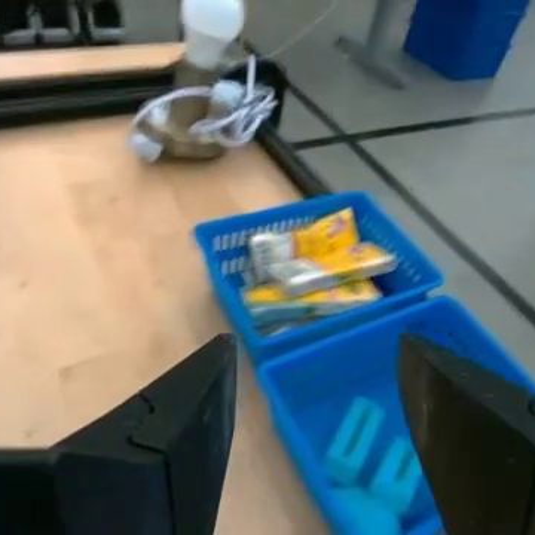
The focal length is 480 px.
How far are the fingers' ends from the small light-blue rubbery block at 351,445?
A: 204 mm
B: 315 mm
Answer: A
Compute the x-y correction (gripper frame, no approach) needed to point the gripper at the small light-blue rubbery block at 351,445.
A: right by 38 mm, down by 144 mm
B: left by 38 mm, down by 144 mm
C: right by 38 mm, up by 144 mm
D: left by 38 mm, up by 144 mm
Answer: A
